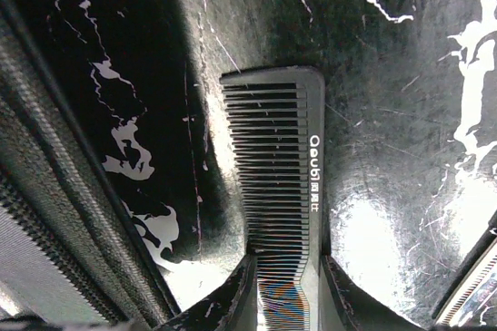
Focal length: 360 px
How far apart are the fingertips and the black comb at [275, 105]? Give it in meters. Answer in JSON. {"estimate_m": 0.069}
